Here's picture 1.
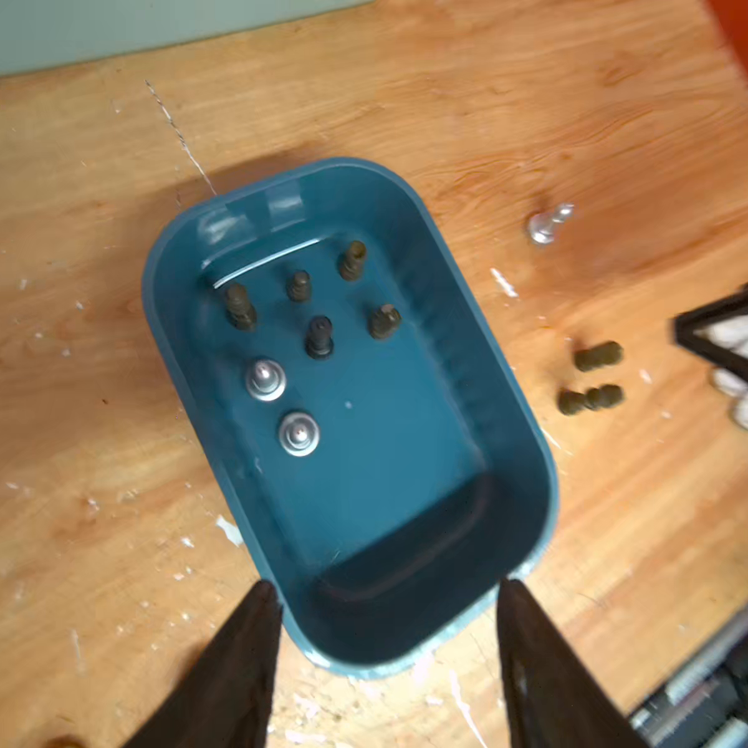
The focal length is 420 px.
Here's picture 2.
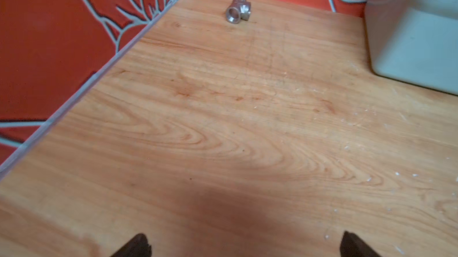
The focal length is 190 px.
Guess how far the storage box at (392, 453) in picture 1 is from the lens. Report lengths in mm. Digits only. 286
